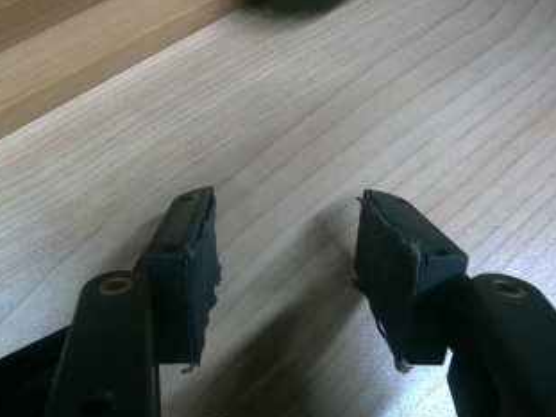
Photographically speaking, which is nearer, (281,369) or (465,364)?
(465,364)

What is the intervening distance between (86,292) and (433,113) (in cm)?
11.8

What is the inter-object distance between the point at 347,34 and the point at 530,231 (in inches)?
3.50

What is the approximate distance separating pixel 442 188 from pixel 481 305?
0.064 m

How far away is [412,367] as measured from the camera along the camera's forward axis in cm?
10.4

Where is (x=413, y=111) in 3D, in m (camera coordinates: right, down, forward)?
(0.045, -0.032, 0.133)

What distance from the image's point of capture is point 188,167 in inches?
4.69

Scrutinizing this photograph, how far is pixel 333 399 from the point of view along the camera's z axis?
99 millimetres

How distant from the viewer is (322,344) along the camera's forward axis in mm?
104

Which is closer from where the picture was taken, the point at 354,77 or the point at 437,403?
the point at 437,403

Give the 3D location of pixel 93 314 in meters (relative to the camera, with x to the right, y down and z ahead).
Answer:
(-0.030, 0.017, 0.061)

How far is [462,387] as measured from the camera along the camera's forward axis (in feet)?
0.229

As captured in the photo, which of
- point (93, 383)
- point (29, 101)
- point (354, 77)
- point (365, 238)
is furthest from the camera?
point (354, 77)

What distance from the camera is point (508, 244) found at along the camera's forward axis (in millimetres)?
118

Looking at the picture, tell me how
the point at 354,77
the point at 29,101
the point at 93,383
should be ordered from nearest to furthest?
the point at 93,383, the point at 29,101, the point at 354,77

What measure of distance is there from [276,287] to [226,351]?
0.022 m

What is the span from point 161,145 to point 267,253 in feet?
0.157

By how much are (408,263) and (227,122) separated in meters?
0.077

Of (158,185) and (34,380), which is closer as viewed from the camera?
(34,380)

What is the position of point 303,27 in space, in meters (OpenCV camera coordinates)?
(0.009, -0.066, 0.143)

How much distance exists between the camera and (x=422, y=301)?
7.3 centimetres

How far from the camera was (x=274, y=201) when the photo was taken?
0.117 metres

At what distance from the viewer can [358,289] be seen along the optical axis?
10.8cm
